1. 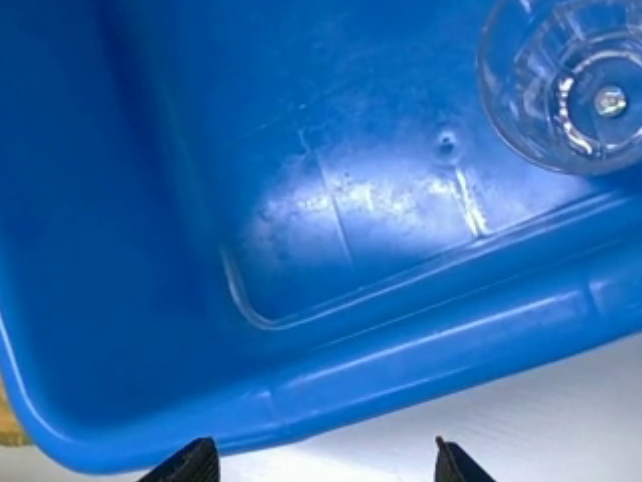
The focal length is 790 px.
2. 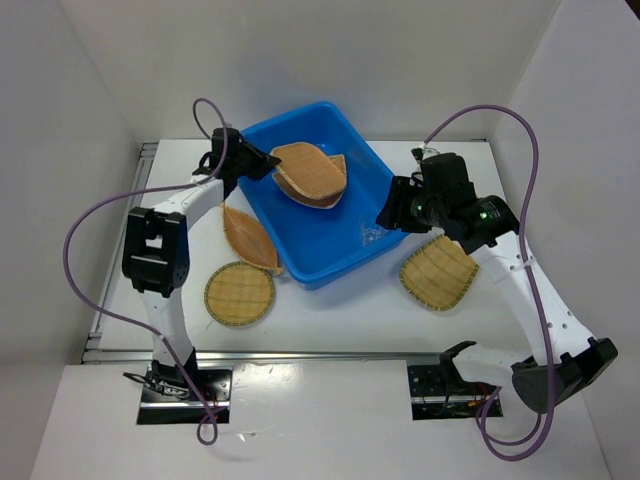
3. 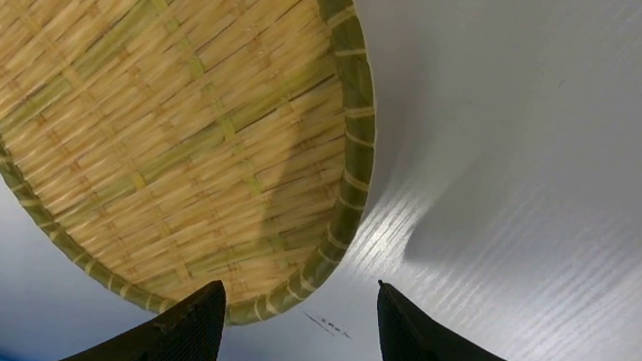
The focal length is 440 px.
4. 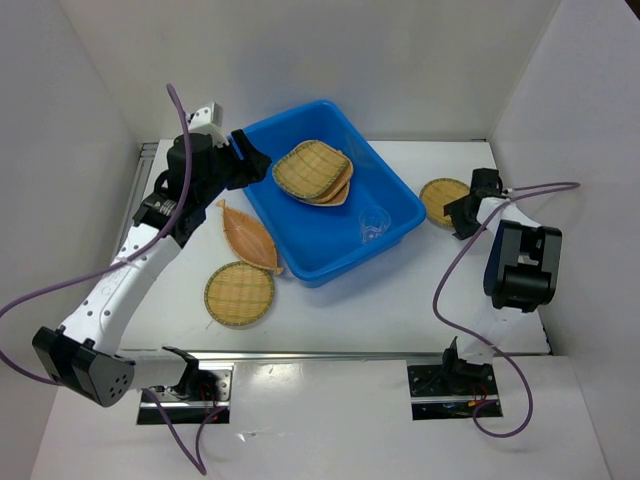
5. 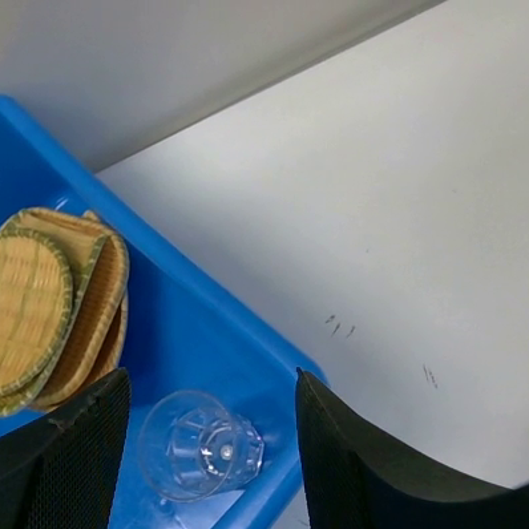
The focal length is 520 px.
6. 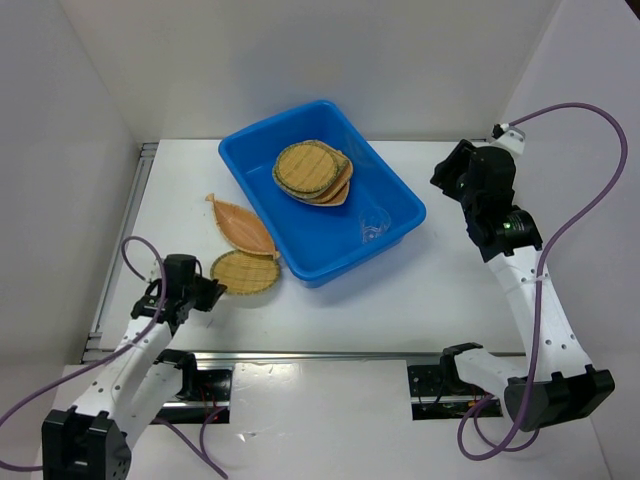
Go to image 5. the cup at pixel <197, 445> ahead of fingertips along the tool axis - 11.5 centimeters
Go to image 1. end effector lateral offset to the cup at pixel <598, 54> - right 11.6 centimeters
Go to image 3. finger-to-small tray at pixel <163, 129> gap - 8.0 centimeters
